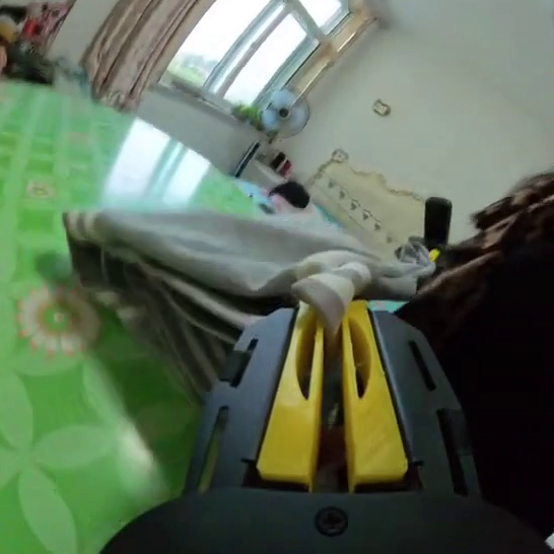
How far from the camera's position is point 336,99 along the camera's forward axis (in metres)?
3.049

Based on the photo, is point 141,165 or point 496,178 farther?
point 496,178

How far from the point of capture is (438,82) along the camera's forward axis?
242.9cm

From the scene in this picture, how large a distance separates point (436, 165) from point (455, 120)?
576mm

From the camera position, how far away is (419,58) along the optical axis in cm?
247.9

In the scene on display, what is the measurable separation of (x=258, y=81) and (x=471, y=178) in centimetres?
261.4

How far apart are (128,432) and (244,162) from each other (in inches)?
121.30

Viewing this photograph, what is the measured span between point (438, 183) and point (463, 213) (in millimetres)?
411

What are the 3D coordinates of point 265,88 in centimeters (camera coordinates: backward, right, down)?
(-312.1, -20.6, -229.6)

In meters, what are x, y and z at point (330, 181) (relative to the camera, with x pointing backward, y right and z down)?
(-3.160, 0.586, -1.103)

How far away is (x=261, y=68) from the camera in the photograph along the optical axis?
284.6cm

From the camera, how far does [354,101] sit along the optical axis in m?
2.950

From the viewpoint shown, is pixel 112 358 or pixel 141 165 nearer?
pixel 112 358

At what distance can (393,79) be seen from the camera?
2680mm

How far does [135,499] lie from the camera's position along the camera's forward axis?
0.163m

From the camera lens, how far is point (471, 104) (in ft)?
7.539

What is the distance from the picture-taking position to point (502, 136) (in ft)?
7.192

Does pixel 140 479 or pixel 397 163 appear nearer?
pixel 140 479

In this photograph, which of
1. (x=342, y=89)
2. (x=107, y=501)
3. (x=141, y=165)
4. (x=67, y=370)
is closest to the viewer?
(x=107, y=501)

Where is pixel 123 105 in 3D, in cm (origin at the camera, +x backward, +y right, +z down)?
(-180.7, -118.6, -129.5)

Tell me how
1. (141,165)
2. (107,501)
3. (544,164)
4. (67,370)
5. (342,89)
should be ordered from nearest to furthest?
(107,501), (67,370), (141,165), (544,164), (342,89)

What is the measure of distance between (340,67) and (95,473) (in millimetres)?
3979

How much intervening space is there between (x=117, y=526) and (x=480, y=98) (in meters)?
3.714
